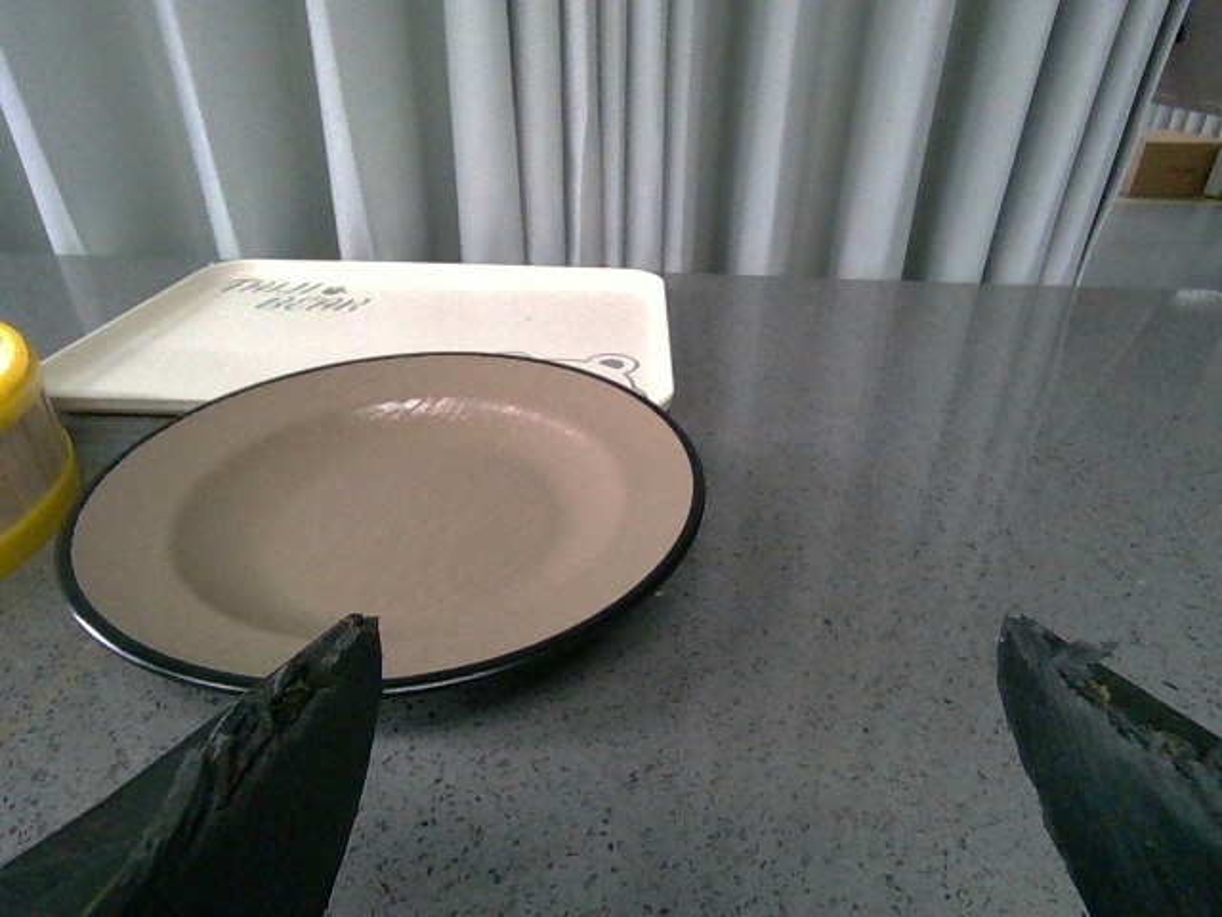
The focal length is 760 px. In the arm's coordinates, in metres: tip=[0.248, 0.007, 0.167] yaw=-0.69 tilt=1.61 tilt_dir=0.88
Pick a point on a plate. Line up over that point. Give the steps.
Plate: pixel (382, 507)
Spot straight below the gripper: below the image
Gap right in the image ~ -0.107 m
Gap up in the image ~ 0.199 m
Image right, in the arm's axes = (cos(yaw), sin(yaw)) = (cos(-0.69), sin(-0.69)) = (0.771, -0.637)
Image up, in the arm's axes = (-sin(yaw), cos(yaw)) = (0.637, 0.771)
Move = gap right * image right + gap up * image up = -0.107 * (0.771, -0.637) + 0.199 * (0.637, 0.771) = (0.044, 0.222) m
Target = tip + move = (0.248, 0.007) + (0.044, 0.222) = (0.292, 0.229) m
Length of the move = sqrt(0.044**2 + 0.222**2) = 0.226 m
Lined up before moving (within 0.02 m)? 0.226 >= 0.02, so no
